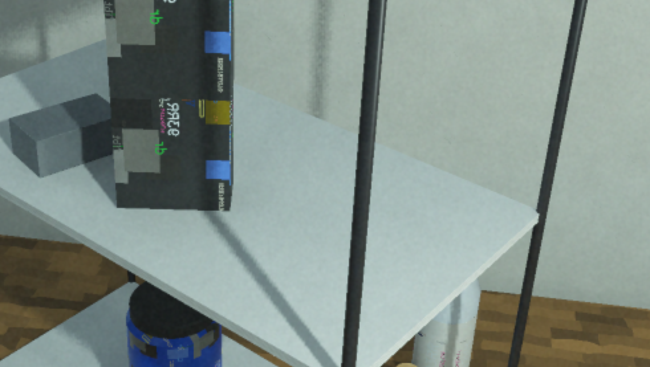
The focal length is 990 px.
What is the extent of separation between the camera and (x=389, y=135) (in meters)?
1.404

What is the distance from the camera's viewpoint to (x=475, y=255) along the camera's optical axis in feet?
2.374

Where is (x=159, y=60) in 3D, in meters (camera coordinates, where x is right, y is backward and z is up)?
(-0.115, -0.688, 0.086)

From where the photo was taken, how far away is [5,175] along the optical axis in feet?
2.574

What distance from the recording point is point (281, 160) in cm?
82.4

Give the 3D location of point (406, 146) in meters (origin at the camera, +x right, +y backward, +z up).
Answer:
(0.117, -1.409, 0.053)

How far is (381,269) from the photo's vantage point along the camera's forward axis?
2.308 ft

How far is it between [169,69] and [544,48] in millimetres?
739

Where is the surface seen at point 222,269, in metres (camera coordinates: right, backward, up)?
(-0.071, -0.695, -0.060)

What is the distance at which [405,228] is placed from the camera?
29.46 inches

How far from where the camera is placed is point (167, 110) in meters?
0.709

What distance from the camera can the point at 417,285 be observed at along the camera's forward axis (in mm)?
690

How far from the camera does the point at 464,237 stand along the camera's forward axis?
741 millimetres
